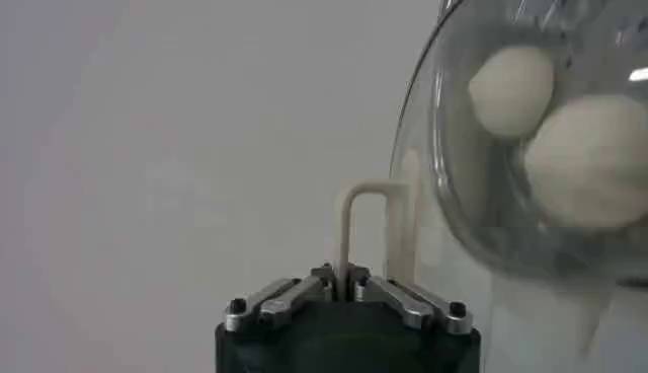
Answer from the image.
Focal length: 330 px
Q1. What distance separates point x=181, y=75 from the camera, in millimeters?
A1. About 503 mm.

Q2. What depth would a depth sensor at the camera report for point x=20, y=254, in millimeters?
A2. About 531 mm.

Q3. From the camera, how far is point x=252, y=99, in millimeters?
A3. About 513 mm.

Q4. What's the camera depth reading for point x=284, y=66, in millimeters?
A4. About 506 mm.

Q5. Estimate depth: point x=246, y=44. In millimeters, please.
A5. About 498 mm.

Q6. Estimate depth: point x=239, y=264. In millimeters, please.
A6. About 561 mm.

